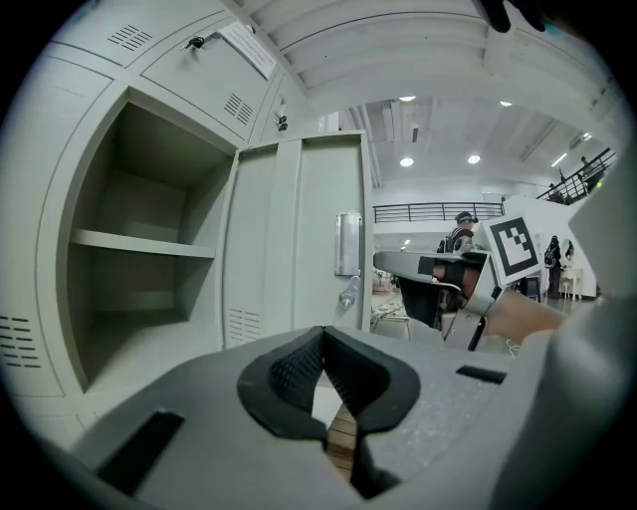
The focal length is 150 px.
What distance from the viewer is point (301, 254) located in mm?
231

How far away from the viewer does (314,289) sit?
0.222 m

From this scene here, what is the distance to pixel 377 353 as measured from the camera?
0.223 feet

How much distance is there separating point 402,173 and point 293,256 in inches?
265.59

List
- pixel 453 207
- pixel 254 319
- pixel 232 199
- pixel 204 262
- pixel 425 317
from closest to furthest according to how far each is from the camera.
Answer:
pixel 425 317, pixel 254 319, pixel 232 199, pixel 204 262, pixel 453 207

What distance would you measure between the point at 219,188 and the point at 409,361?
431mm

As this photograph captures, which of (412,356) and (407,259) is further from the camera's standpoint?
(407,259)

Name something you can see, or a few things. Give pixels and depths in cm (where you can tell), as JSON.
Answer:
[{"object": "locker door", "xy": [274, 229], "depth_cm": 23.4}, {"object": "key lock", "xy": [349, 294]}, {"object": "metal handle", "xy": [347, 243]}]

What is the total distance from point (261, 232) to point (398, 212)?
21.441 ft

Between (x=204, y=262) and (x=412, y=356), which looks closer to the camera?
(x=412, y=356)

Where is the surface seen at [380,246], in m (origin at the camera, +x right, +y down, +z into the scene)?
(2.663, -0.329, 6.239)

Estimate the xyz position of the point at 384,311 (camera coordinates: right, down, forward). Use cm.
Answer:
(59.2, 51.9, 125.1)

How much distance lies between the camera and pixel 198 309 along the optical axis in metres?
0.307

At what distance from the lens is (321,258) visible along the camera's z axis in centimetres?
22.4

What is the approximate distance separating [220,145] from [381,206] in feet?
21.305

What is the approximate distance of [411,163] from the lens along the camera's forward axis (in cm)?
448.8

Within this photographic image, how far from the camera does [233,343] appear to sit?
0.241 metres

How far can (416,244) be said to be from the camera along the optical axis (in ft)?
17.338
